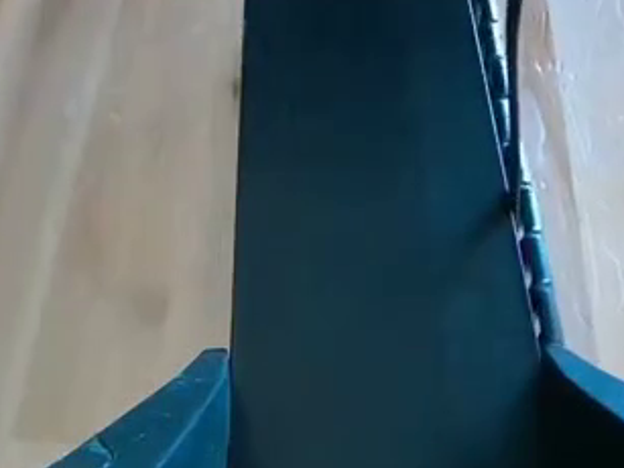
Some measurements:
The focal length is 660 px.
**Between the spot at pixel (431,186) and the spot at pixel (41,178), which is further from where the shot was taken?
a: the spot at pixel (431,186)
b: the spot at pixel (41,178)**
b

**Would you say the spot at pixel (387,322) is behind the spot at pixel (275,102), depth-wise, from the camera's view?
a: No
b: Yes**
a

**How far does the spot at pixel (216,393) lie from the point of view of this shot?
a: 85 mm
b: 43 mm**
a

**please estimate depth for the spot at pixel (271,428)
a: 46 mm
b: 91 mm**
b

